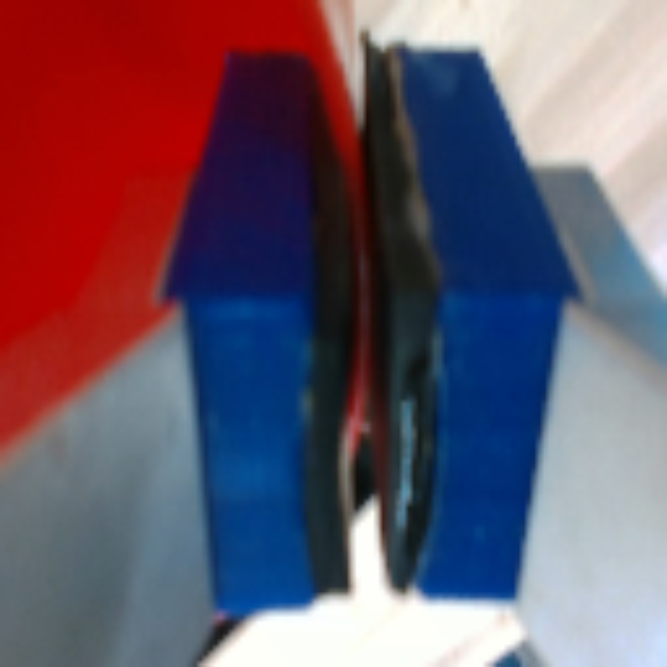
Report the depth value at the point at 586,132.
Somewhere near 41 cm.
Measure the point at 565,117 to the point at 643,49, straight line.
My estimate is 5 cm.
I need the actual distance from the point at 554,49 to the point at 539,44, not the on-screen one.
Somewhere around 1 cm.
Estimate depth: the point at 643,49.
Looks like 39 cm.
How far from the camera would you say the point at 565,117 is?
Estimated at 41 cm.
